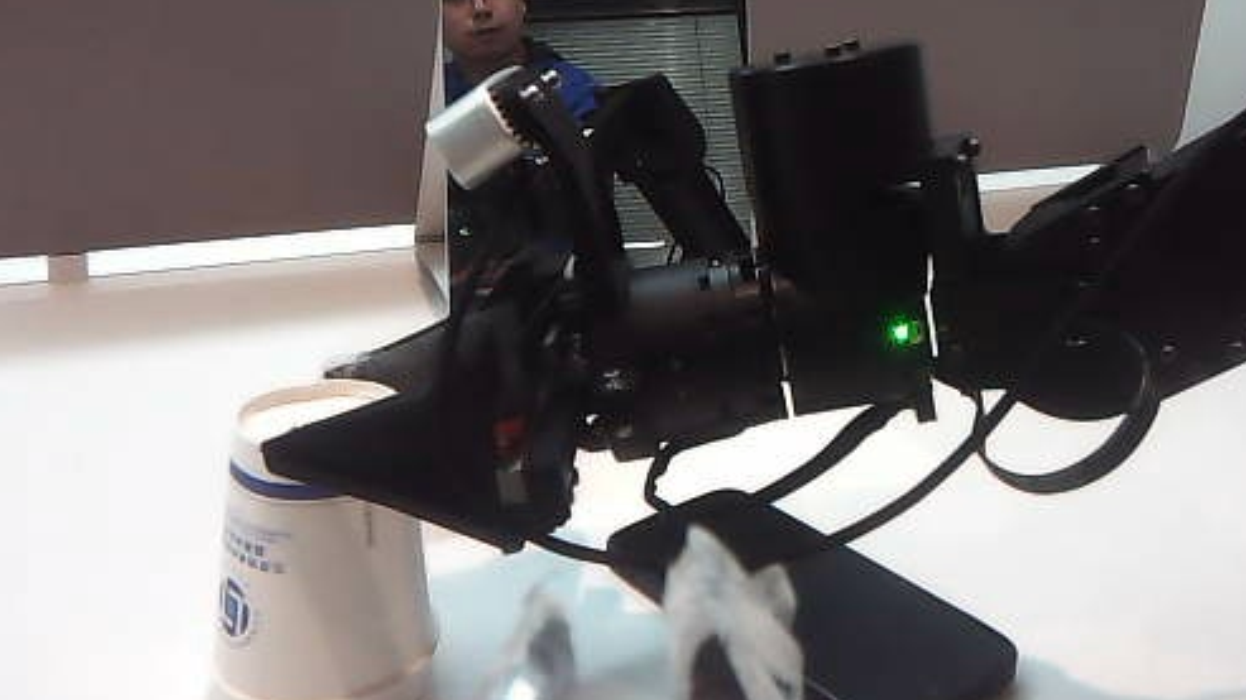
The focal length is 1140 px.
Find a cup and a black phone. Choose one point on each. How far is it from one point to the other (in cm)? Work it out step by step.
Cup: at (324, 625), depth ≈ 35.7 cm
Black phone: at (903, 668), depth ≈ 41.2 cm
Gap across the image ≈ 19.1 cm
Depth gap = 41.2 - 35.7 = 5.5 cm
Total distance = sqrt(gap across the image^2 + depth gap^2) = sqrt(19.1^2 + 5.5^2) = 19.9 cm
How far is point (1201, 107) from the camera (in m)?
1.498
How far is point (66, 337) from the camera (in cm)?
66.6
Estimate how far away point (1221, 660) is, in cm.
44.9
